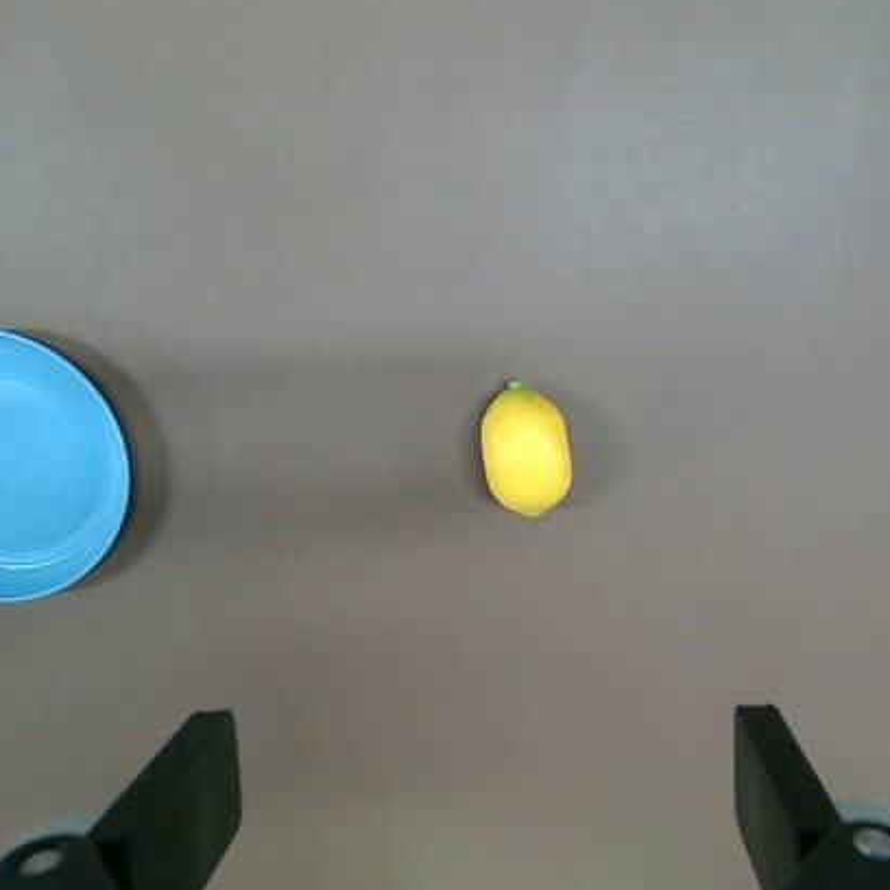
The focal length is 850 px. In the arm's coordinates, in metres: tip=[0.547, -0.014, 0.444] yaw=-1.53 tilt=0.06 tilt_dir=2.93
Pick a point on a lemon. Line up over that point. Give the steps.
Lemon: at (526, 456)
Spot straight below the gripper: (530, 393)
Gap right in the image ~ -0.003 m
Gap up in the image ~ -0.038 m
Image right, in the arm's axes = (cos(yaw), sin(yaw)) = (cos(-1.53), sin(-1.53)) = (0.041, -0.999)
Image up, in the arm's axes = (-sin(yaw), cos(yaw)) = (0.999, 0.041)
Move = gap right * image right + gap up * image up = -0.003 * (0.041, -0.999) + (-0.038) * (0.999, 0.041) = (-0.038, 0.001) m
Target = tip + move = (0.547, -0.014) + (-0.038, 0.001) = (0.509, -0.013) m
Distance to move = sqrt((-0.038)**2 + 0.001**2) = 0.038 m
Lined up to begin with (within 0.02 m)? 0.038 >= 0.02, so no
